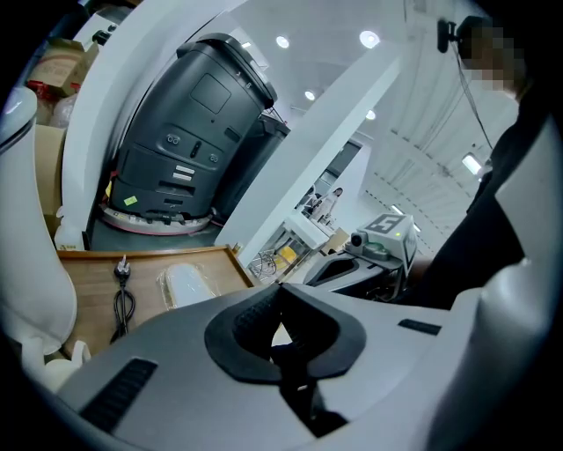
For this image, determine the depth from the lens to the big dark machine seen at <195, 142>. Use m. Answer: Depth: 0.498 m.
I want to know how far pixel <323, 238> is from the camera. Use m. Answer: About 1.256 m from the camera.
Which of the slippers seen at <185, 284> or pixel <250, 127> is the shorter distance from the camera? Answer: Going with the slippers seen at <185, 284>.
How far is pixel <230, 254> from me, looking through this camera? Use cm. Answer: 40.6 cm, roughly.
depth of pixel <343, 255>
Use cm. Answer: The depth is 19.9 cm.
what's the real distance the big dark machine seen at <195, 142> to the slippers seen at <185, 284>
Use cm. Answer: It comes to 60.1 cm.
